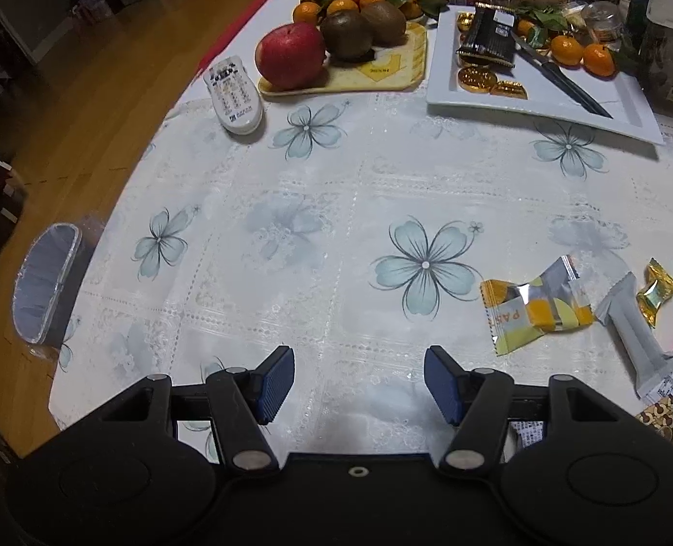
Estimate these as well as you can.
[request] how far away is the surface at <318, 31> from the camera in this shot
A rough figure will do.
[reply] I'd say 32 centimeters.
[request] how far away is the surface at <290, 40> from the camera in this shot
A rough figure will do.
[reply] I'd say 31 centimeters.
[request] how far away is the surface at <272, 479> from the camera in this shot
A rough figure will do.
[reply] I'd say 6 centimeters.
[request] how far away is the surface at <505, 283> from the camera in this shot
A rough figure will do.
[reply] I'd say 22 centimeters.
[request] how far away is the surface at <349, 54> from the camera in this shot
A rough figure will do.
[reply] I'd say 35 centimeters.
